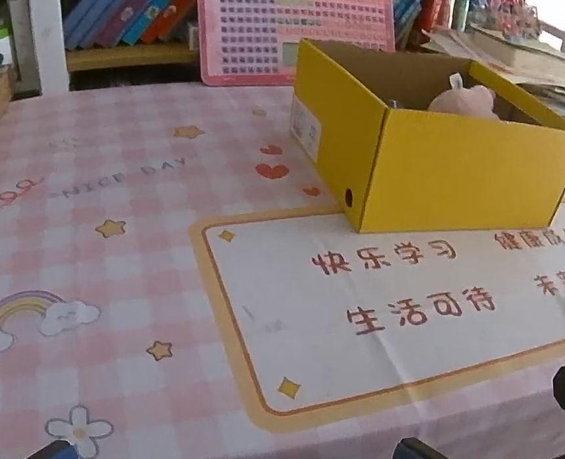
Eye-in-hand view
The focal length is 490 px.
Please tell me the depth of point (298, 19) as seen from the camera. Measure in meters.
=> The camera is 0.72 m from point (298, 19).
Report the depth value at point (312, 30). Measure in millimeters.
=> Looks like 727 mm.
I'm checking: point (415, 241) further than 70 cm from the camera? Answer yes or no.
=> No
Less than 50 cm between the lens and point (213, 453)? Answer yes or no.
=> Yes
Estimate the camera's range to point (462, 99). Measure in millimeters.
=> That's 494 mm.
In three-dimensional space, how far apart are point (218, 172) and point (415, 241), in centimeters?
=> That's roughly 20 cm.
